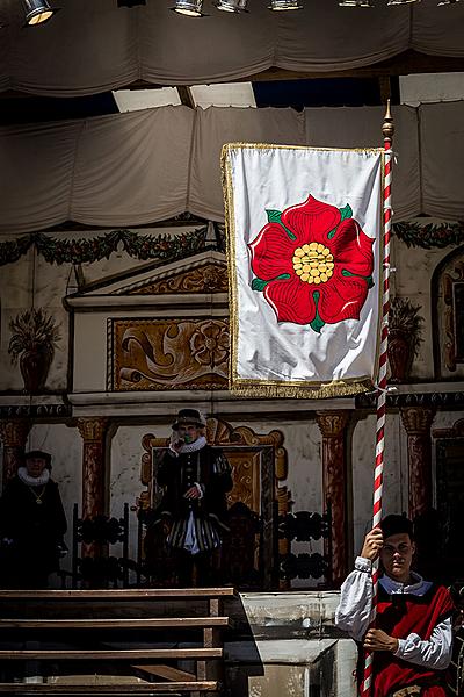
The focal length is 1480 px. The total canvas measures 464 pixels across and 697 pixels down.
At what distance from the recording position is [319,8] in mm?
10023

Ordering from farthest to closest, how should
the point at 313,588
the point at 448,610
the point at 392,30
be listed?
the point at 313,588, the point at 392,30, the point at 448,610

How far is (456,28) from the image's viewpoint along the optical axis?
385 inches

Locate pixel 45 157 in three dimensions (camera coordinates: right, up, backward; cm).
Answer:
(-142, 146, -1128)

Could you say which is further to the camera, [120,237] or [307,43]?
[120,237]

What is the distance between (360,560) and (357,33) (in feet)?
14.0

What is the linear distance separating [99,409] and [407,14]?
464 cm

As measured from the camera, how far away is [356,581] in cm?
710

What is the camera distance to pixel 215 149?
11.1 metres

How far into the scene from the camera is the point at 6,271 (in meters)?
13.1

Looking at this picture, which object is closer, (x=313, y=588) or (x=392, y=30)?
(x=392, y=30)

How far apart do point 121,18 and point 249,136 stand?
140cm

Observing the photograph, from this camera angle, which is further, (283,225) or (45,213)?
(45,213)

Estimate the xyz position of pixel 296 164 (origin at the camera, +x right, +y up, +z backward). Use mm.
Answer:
(342, 977, -7840)

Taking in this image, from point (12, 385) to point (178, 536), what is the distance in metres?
3.14

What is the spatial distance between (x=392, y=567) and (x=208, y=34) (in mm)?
4333

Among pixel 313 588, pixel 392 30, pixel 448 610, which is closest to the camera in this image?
pixel 448 610

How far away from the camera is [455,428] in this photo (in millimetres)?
12234

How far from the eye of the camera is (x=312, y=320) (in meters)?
7.66

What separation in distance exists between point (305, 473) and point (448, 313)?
1.82 m

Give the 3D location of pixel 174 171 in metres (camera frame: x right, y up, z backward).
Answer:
(-0.43, 1.33, -11.11)

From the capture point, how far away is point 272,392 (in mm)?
7609

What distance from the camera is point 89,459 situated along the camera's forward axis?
12.7 meters
